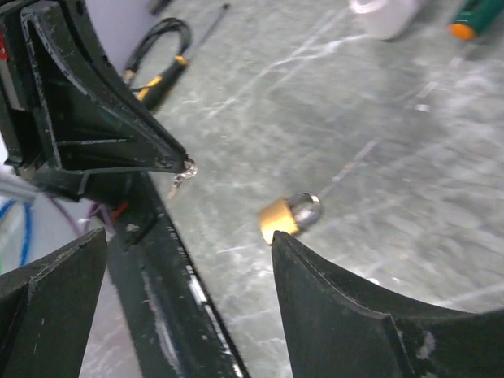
Ignoring sideways offset, the screwdriver at (153, 93) is ahead of the fingertips along the gripper's pointing direction by 37.6 cm.
With respect to the fingers, the screwdriver at (153, 93) is located on the left.
